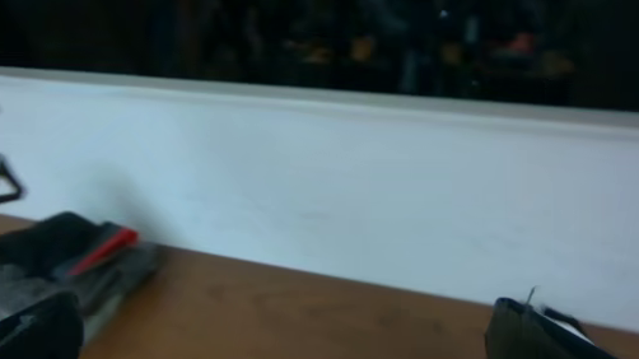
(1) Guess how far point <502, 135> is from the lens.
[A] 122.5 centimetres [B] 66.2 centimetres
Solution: B
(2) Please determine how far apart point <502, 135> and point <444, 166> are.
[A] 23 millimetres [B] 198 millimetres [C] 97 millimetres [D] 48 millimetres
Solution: C
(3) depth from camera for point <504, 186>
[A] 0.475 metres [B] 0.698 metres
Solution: B
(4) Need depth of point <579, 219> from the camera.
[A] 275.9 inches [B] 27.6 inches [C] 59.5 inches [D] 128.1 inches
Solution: B
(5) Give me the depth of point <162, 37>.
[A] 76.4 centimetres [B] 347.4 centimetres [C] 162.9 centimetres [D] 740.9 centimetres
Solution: A
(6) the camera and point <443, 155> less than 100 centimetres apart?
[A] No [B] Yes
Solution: B
